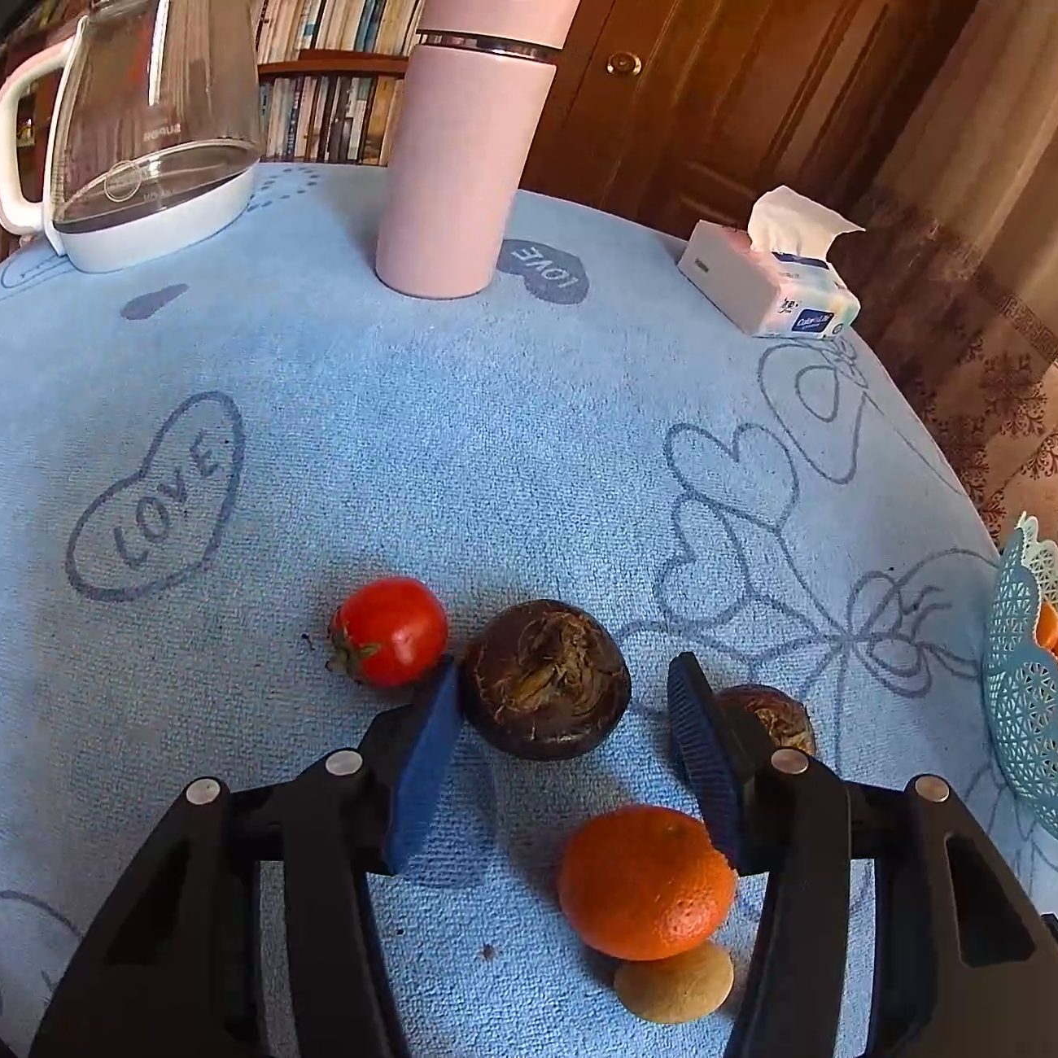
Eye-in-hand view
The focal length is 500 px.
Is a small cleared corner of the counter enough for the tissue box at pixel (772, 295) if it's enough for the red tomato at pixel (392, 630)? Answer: No
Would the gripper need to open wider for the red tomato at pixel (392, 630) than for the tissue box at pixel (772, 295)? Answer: No
